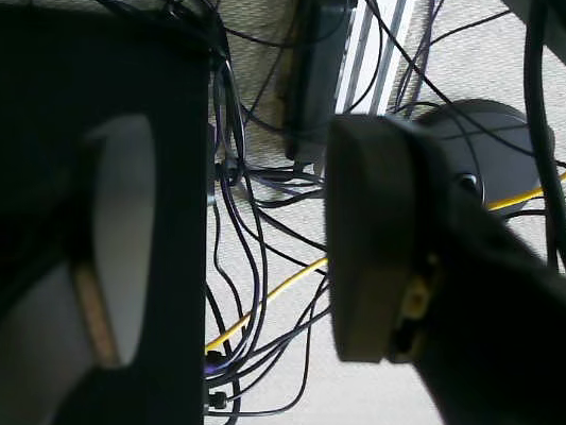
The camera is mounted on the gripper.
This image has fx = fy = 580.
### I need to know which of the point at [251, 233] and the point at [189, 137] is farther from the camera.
point at [251, 233]

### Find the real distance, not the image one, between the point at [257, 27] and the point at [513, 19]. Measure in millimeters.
295

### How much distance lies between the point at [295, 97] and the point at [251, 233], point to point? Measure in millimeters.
198

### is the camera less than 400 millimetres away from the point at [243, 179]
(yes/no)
No

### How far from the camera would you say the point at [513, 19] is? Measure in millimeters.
669

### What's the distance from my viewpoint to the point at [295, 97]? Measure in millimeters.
682

